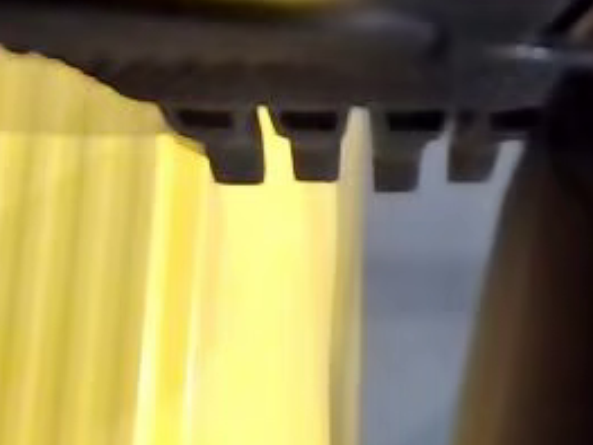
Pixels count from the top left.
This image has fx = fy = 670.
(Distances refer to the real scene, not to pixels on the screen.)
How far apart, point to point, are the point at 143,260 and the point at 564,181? 11.1 centimeters
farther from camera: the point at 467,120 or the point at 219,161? the point at 219,161
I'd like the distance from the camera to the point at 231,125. 10.7 centimeters
